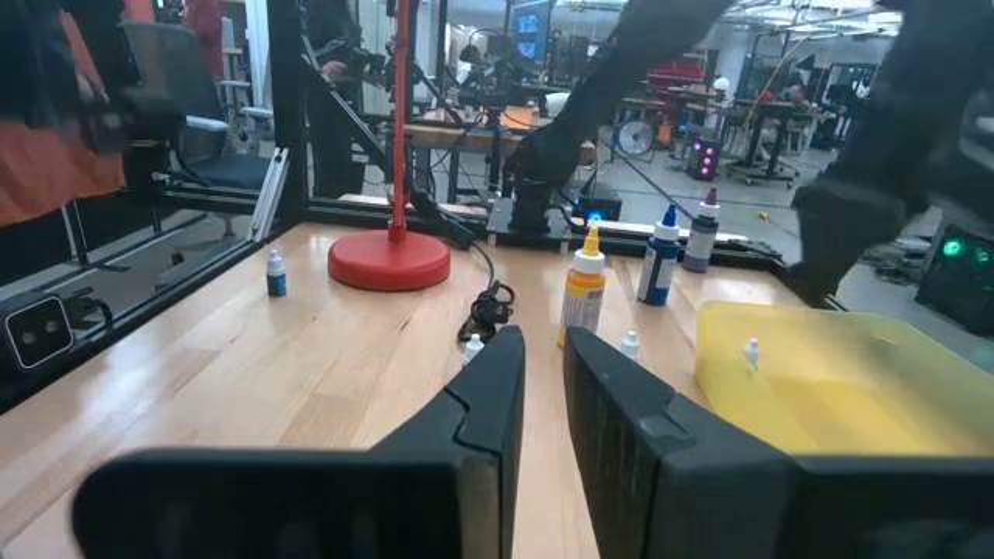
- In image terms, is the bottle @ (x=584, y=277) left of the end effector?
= No
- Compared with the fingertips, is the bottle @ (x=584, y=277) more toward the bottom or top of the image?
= Top
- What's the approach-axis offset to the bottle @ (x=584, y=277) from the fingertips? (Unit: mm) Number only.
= 327
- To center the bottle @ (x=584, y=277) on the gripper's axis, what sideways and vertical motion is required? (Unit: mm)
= right: 67 / down: 99
